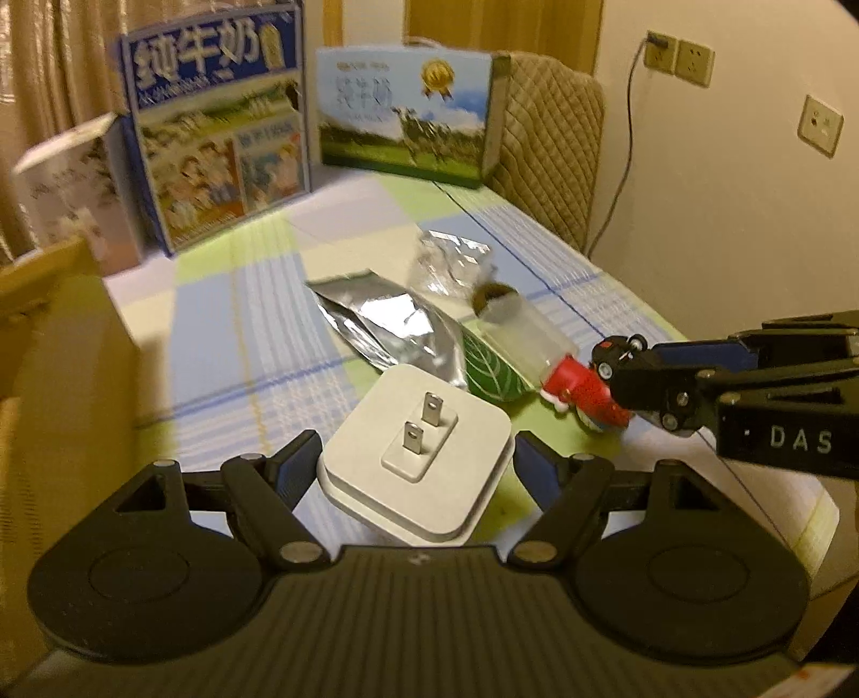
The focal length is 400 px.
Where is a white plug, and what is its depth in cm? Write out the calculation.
Location: (419, 459)
Edges: (344, 421), (491, 496)
Size in pixels = sqrt((491 - 344)^2 + (496 - 421)^2) = 165 px
True size ≈ 5.7 cm
Depth = focal length * true size / size in pixels = 400 * 5.7 / 165 = 13.8 cm
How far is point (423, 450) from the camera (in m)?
0.129
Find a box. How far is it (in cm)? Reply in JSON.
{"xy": [403, 110], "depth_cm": 50.9}
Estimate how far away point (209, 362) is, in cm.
30.9
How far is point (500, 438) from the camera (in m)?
0.136
